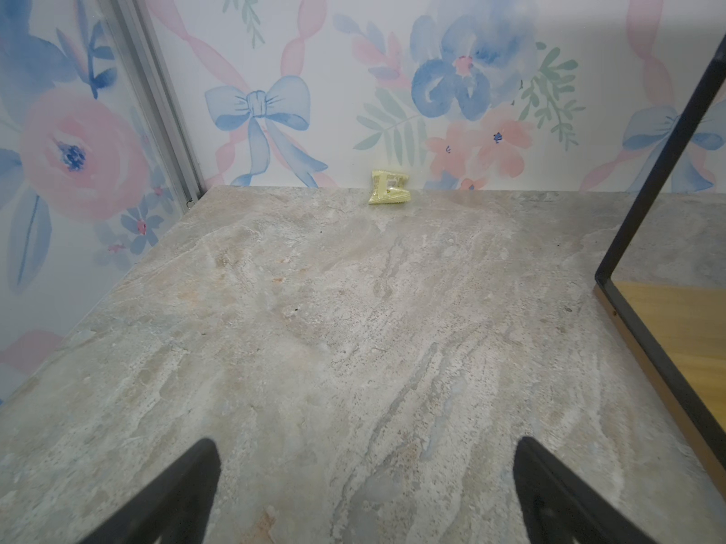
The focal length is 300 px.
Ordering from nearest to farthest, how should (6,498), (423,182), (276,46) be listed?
(6,498) < (276,46) < (423,182)

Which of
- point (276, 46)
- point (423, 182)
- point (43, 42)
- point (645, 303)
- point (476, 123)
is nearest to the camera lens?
point (645, 303)

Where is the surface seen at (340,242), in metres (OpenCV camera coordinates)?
(-0.025, -0.031, 0.343)

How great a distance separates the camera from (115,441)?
7.36 inches

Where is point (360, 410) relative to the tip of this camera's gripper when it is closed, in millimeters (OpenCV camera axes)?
(-2, 32, 105)

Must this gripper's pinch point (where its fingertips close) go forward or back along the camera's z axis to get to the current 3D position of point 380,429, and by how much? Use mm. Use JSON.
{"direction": "forward", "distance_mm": 95}

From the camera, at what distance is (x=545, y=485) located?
76 millimetres

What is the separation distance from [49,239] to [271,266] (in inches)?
8.15

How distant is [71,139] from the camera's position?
31.6cm

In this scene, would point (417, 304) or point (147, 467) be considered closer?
point (147, 467)

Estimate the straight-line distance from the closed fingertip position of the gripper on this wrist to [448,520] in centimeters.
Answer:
10.0

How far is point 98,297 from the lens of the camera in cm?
34.4

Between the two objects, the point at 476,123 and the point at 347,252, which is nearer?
the point at 347,252

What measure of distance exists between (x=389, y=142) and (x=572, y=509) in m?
0.432

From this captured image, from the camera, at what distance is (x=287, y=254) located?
32.9 centimetres

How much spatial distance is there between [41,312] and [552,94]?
0.606 meters

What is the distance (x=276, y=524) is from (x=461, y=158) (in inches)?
17.36

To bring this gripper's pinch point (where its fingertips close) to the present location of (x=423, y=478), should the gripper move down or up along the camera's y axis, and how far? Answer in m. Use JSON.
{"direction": "down", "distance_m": 0.055}

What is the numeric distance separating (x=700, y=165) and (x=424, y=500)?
22.94 inches

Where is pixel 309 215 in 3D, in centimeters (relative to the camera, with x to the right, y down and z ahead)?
(-6.8, -6.7, 39.0)

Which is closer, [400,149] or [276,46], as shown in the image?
[276,46]

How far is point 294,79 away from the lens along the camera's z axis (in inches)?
15.80

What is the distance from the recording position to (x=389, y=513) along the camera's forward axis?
15.6cm

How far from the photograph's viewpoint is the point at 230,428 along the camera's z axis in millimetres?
191

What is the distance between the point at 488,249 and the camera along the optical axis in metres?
0.328

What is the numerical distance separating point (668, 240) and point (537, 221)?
5.25 inches

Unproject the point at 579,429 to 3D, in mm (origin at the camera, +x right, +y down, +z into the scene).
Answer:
(134, 91, 185)
